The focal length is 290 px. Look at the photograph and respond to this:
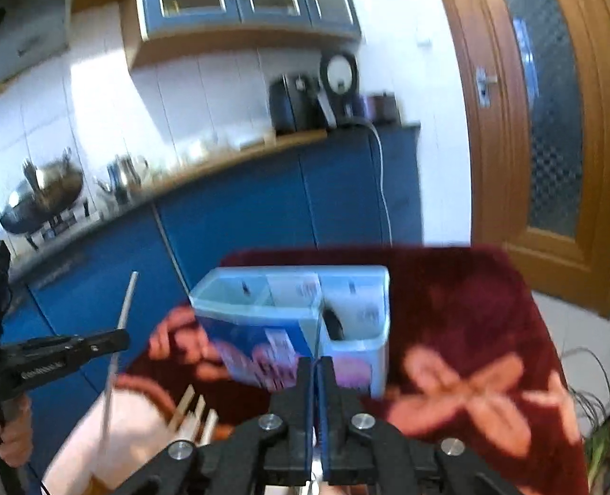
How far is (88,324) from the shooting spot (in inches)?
21.73

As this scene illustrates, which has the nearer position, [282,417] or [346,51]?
[282,417]

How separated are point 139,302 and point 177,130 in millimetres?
780

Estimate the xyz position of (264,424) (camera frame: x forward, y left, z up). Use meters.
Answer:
(0.072, 0.012, -0.050)

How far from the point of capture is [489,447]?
0.161m

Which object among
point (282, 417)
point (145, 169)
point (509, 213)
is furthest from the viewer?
point (509, 213)

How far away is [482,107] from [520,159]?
27.7cm

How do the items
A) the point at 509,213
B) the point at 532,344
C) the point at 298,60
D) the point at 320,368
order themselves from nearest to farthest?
the point at 320,368 < the point at 532,344 < the point at 509,213 < the point at 298,60

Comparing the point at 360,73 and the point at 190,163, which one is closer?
the point at 190,163

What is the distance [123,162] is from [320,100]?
2.541ft

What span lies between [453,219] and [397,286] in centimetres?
117.5

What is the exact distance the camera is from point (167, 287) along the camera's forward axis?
0.692 m

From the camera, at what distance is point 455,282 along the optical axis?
0.381 m

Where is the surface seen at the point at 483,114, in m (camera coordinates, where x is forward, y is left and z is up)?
(1.002, -0.760, 0.618)

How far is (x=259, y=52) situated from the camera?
1222 mm

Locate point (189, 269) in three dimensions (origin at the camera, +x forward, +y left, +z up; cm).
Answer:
(72.7, 30.6, -5.1)

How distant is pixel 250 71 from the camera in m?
1.224

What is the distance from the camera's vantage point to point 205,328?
0.270m

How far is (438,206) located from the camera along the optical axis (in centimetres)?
141.2

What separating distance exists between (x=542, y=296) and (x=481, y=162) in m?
0.711

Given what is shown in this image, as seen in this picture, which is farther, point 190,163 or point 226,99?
point 226,99

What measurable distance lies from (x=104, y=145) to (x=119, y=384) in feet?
3.186

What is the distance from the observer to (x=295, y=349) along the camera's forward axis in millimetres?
231
